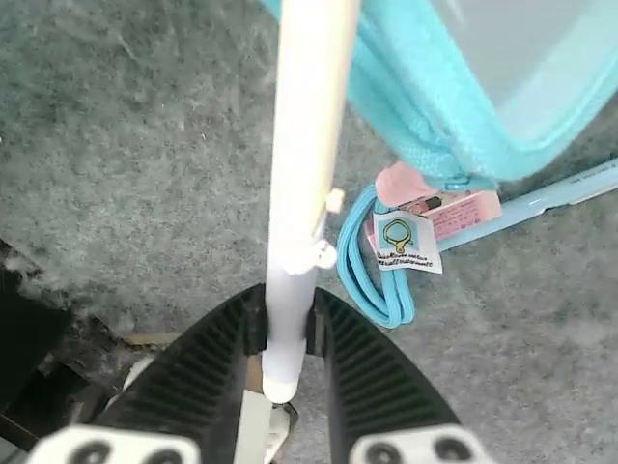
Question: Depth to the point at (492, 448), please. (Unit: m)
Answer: 0.287 meters.

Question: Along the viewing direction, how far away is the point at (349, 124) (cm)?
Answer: 18.7 centimeters.

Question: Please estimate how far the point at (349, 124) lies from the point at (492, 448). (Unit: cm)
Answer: 23.6 centimeters.

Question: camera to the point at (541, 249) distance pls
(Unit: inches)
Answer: 8.5 inches.

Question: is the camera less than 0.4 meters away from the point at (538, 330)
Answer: Yes.

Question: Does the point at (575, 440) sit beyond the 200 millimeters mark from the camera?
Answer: Yes.

